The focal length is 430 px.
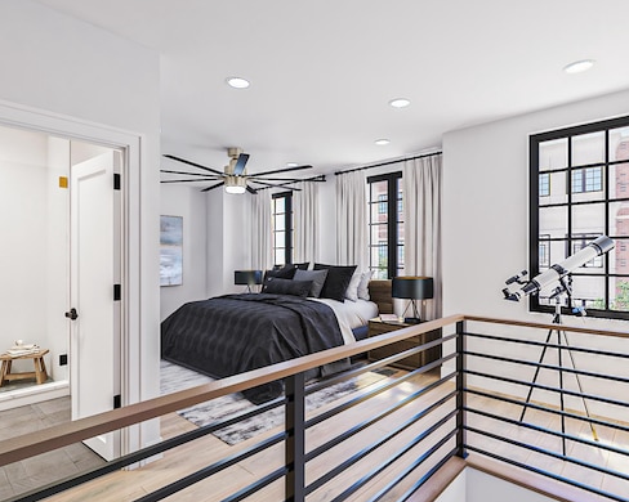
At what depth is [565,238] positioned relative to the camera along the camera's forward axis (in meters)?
3.54

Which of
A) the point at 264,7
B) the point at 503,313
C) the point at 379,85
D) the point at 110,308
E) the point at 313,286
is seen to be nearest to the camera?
the point at 264,7

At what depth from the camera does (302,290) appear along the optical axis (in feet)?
18.0

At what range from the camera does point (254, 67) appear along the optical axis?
287 centimetres

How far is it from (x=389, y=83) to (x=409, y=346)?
2.71 meters

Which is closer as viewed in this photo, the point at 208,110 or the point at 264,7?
the point at 264,7

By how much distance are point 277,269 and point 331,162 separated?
1809mm

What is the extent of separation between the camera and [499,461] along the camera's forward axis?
2493 mm

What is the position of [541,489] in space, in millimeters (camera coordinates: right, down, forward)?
(1232, 1296, 2217)

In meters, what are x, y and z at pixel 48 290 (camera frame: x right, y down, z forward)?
(-2.79, 0.42, 4.48)

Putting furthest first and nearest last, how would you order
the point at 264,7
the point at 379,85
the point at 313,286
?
the point at 313,286 → the point at 379,85 → the point at 264,7

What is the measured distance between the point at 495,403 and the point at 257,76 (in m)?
3.24

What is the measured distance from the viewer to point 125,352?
2.50 meters

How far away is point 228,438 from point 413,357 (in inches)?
94.5

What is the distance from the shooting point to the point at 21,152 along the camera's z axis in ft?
13.8

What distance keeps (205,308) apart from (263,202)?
2834 mm

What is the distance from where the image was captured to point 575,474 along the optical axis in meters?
2.43

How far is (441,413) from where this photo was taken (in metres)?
3.21

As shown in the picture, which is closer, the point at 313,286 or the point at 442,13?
the point at 442,13

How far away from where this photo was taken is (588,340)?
133 inches

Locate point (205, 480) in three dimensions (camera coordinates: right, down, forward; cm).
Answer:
(-59, 126, 226)

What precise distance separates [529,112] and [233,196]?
4.80m

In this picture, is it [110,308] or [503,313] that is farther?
[503,313]
